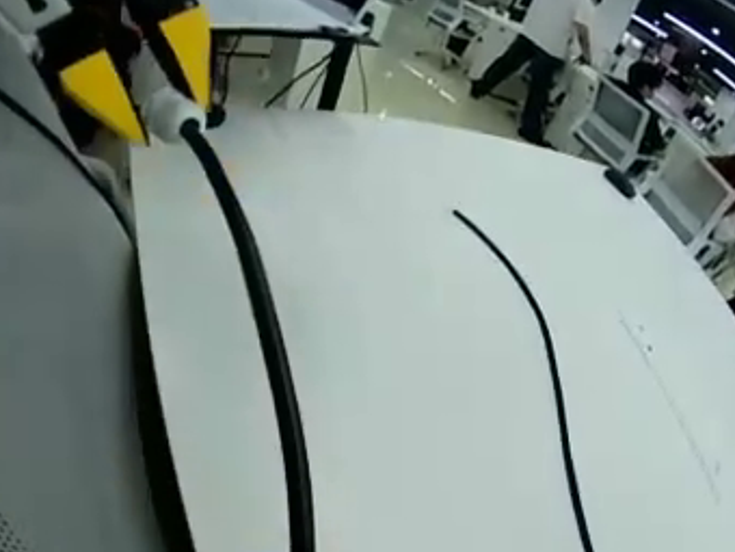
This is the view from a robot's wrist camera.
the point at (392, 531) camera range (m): 0.264
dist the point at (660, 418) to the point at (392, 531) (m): 0.391
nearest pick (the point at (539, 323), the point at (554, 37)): point at (539, 323)
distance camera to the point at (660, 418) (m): 0.452
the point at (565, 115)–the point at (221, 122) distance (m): 3.565
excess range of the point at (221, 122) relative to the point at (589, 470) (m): 0.204
